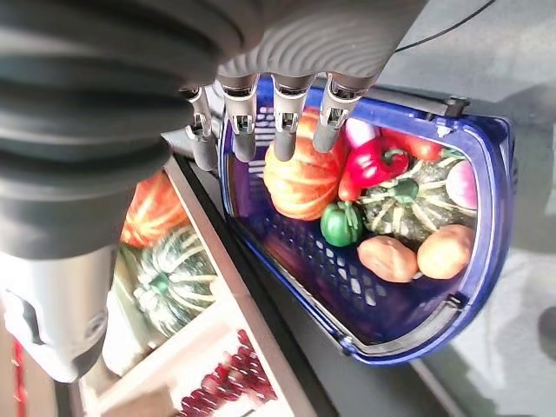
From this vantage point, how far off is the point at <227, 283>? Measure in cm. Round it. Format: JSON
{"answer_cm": 46}

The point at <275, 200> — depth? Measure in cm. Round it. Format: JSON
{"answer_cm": 53}

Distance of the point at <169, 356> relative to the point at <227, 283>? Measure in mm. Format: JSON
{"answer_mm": 168}

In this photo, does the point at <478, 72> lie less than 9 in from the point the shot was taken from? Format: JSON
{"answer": false}

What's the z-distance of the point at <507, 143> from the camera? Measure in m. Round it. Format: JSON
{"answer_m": 0.21}

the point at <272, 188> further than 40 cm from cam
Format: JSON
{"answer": true}

